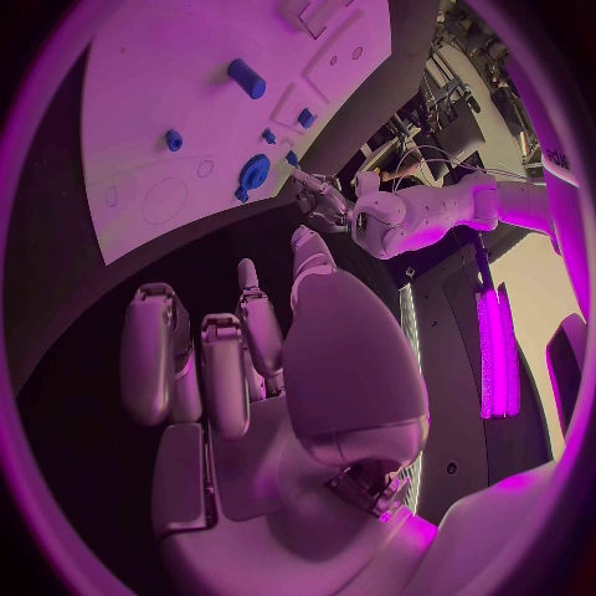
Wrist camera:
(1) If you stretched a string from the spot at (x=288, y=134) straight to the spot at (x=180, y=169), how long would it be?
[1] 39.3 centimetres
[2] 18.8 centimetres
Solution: [2] 18.8 centimetres
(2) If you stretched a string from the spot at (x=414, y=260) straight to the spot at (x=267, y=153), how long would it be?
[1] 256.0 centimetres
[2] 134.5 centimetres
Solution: [1] 256.0 centimetres
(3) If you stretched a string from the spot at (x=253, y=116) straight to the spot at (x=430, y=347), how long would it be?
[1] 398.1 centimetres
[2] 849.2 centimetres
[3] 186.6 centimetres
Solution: [3] 186.6 centimetres
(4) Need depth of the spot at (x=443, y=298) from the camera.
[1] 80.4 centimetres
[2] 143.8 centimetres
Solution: [2] 143.8 centimetres
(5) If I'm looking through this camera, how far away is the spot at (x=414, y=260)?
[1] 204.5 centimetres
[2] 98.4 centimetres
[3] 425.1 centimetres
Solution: [1] 204.5 centimetres
